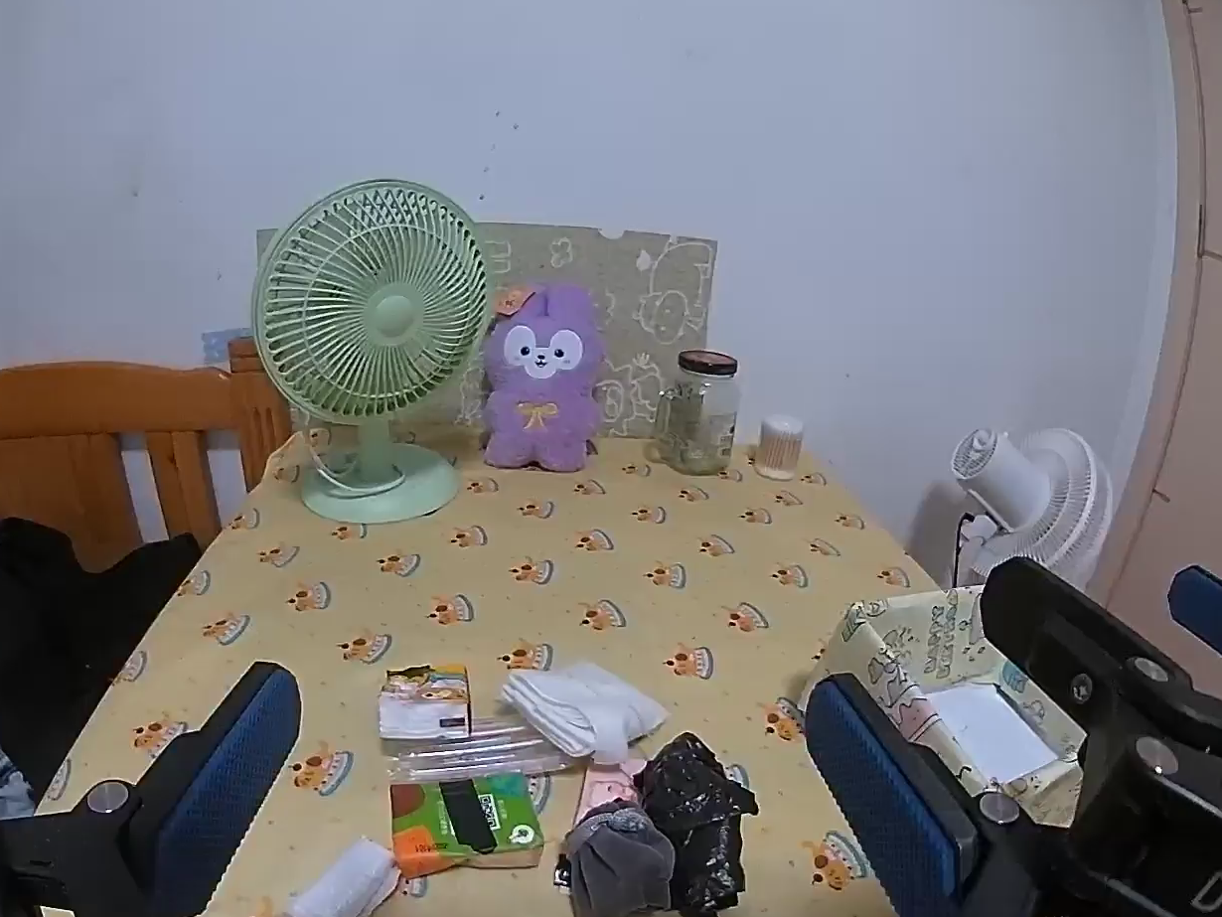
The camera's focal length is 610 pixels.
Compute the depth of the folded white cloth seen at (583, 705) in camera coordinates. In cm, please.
31.2 cm

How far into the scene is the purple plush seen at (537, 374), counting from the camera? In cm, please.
68.8 cm

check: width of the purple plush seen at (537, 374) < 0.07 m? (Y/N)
N

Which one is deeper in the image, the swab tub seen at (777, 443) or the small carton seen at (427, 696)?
the swab tub

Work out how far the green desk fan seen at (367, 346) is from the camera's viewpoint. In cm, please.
47.4 cm

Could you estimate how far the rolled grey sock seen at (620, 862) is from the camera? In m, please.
0.229 m

